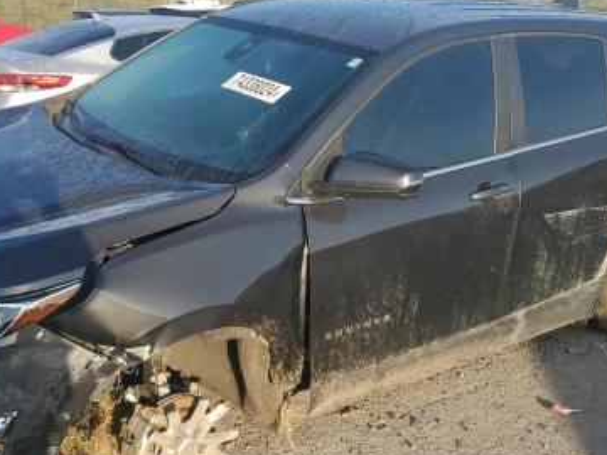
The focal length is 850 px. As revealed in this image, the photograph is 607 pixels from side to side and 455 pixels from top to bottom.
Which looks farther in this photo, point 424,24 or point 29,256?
point 424,24

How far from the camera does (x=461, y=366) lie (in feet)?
14.8

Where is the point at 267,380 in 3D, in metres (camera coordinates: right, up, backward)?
(-0.14, -0.58, -3.16)

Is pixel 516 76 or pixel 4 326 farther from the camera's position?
pixel 516 76

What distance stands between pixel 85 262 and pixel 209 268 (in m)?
0.43

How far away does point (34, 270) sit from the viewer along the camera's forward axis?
257 centimetres

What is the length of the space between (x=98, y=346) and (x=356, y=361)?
116 cm

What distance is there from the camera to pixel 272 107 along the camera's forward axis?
3414mm

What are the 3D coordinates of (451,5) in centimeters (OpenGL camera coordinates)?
(73, 110, -427)

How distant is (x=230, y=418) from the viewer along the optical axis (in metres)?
3.76

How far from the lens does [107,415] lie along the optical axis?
3.02 meters

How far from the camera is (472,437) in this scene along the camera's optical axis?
3.82 meters

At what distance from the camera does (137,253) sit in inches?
107

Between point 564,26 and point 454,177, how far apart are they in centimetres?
125

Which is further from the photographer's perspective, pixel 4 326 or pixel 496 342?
pixel 496 342

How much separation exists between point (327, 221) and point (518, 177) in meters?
1.09

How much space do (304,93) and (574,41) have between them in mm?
1666

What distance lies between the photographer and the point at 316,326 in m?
3.19

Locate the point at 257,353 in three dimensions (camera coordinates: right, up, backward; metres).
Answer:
(-0.17, -0.46, -3.09)

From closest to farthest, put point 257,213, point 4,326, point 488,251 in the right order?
point 4,326 < point 257,213 < point 488,251

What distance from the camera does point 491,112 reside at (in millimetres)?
3784

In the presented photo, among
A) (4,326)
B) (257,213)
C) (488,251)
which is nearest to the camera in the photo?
(4,326)

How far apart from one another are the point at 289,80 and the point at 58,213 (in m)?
1.18
